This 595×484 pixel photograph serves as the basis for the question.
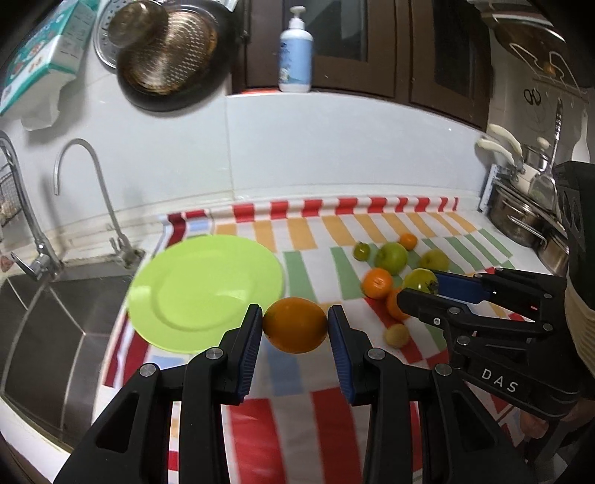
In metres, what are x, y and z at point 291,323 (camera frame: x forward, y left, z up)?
(0.112, 0.002, -0.035)

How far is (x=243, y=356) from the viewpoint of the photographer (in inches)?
3.13

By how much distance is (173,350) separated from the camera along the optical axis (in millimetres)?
199

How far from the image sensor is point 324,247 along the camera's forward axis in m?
0.381

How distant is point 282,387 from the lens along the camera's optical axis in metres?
0.196

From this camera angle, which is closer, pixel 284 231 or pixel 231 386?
pixel 231 386

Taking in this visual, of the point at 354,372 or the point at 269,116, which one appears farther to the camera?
the point at 269,116

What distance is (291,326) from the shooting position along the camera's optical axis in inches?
4.38

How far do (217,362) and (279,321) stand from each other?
0.046 m

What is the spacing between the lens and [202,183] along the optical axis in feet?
1.328

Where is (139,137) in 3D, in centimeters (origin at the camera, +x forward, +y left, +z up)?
(31.5, 29.3, 21.8)

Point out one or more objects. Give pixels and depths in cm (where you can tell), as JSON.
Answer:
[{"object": "sink", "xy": [40, 317]}, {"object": "lime-green plate", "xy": [193, 286], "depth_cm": 29.6}, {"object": "tomato", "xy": [420, 280], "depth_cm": 14.5}]

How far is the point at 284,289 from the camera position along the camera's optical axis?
0.303 meters

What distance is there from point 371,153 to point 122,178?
0.521 m

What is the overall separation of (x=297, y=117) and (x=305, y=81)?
2.99 inches

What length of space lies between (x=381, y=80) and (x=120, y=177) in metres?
0.603

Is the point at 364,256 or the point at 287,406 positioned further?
the point at 364,256

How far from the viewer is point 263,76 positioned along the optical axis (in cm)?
35.4
